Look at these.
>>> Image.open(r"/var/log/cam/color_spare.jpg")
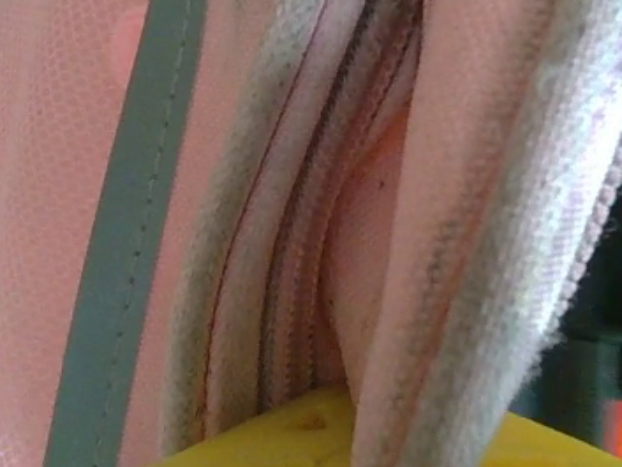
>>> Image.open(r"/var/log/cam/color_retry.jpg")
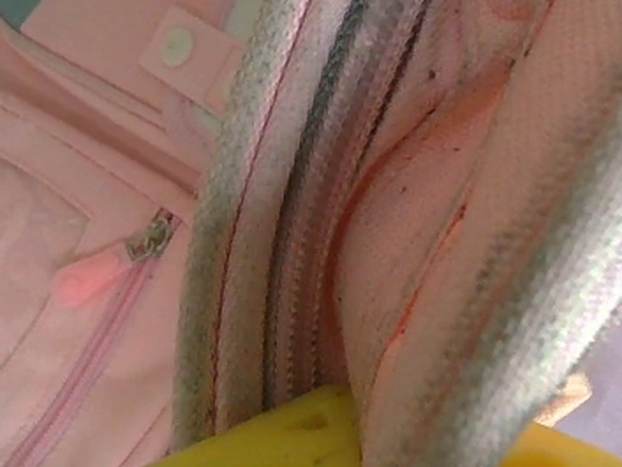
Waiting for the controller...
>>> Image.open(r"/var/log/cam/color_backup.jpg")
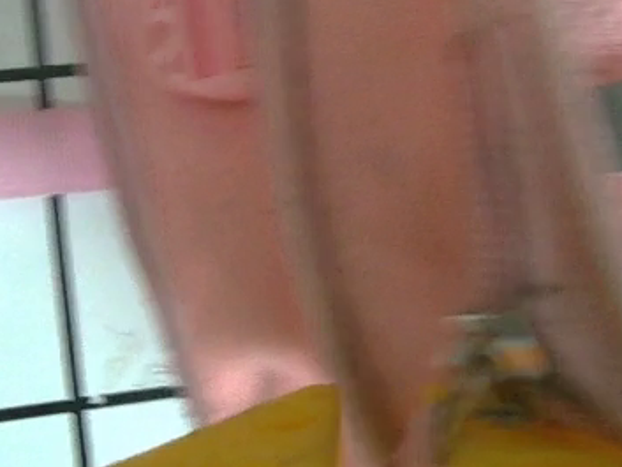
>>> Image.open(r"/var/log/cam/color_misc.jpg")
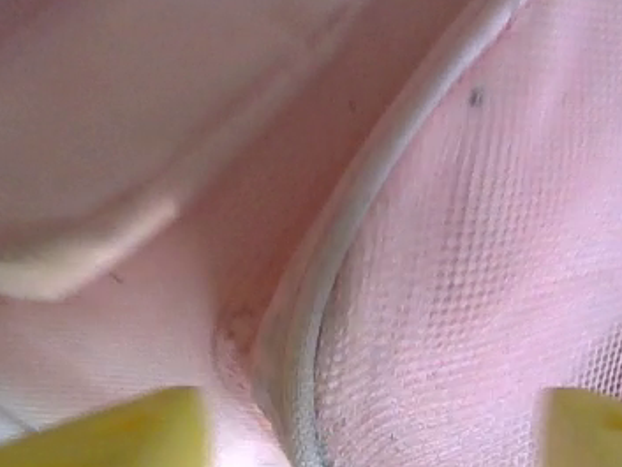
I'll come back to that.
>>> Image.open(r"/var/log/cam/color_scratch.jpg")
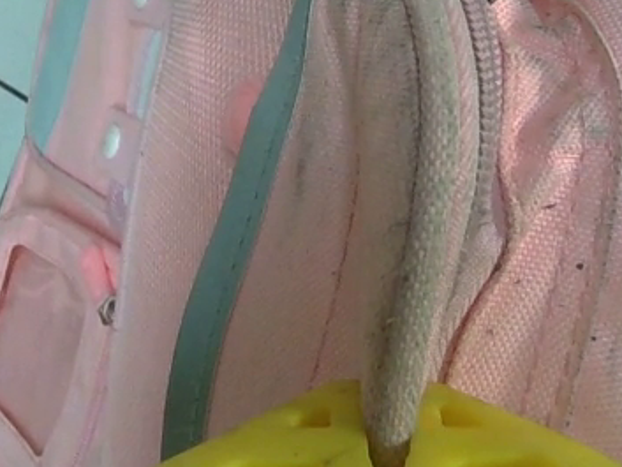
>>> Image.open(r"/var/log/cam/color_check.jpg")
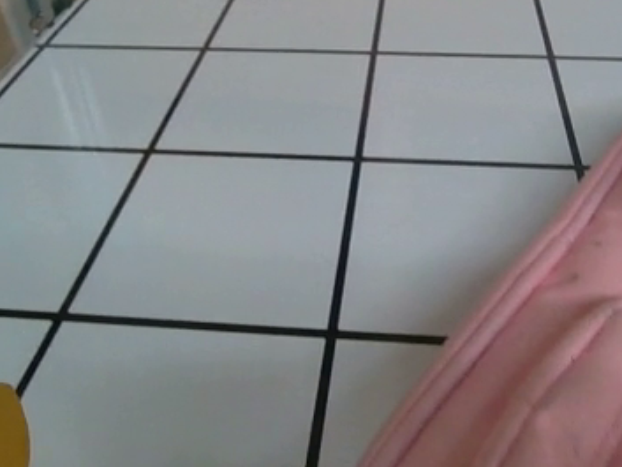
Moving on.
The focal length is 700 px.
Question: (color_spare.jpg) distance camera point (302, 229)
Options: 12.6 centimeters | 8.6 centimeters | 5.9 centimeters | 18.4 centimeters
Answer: 8.6 centimeters

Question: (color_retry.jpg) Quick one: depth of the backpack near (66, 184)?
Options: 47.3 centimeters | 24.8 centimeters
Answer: 24.8 centimeters

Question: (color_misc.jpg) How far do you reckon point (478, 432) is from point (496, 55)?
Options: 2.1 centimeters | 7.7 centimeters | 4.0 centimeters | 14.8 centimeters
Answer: 7.7 centimeters

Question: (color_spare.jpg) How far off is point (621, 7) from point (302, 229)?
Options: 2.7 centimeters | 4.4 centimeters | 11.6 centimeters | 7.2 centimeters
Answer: 4.4 centimeters

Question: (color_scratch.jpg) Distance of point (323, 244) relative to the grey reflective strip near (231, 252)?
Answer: 1.8 centimeters

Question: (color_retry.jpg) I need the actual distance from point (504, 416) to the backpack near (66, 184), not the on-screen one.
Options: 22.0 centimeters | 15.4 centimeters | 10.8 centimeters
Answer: 22.0 centimeters

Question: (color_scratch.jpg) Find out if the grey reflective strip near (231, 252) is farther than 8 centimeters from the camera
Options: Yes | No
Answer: Yes

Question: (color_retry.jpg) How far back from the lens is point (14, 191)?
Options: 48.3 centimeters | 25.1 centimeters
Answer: 25.1 centimeters

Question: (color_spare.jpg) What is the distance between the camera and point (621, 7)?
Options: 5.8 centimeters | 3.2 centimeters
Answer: 5.8 centimeters

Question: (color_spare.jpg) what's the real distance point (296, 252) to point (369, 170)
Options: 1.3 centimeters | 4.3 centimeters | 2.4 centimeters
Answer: 1.3 centimeters

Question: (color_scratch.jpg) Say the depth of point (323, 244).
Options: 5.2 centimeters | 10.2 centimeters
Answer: 10.2 centimeters

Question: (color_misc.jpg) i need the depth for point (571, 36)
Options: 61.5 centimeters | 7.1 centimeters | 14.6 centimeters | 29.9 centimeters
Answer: 14.6 centimeters

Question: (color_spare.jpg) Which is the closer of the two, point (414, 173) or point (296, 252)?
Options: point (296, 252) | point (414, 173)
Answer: point (414, 173)

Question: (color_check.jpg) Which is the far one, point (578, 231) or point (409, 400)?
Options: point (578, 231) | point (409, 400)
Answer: point (578, 231)

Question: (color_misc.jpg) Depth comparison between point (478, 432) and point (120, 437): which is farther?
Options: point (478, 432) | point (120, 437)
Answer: point (478, 432)

